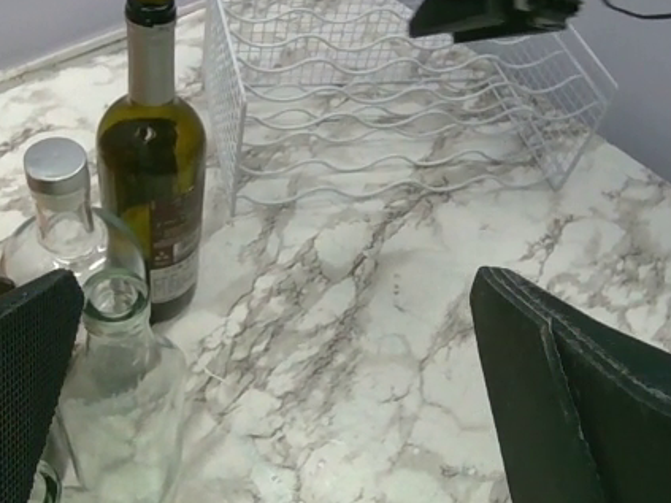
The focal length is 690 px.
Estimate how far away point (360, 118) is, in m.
0.797
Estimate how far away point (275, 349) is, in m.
0.578
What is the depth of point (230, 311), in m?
0.596
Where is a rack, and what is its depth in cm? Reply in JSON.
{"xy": [359, 110], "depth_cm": 80.5}
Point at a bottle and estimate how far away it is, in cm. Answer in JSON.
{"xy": [149, 134], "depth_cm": 43.9}
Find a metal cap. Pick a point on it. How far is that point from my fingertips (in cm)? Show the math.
Where the fingertips would meet: at (273, 284), depth ≈ 14.9 cm
Metal cap: at (56, 156), depth ≈ 37.3 cm
Forward = object depth - fingertip depth = 37.3 - 14.9 = 22.4 cm
Right of the fingertips ≈ -12.9 cm
Down from the fingertips ≈ -4.1 cm
Distance = sqrt(forward^2 + right^2 + down^2) = sqrt(22.4^2 + (-12.9)^2 + (-4.1)^2) = 26.2 cm
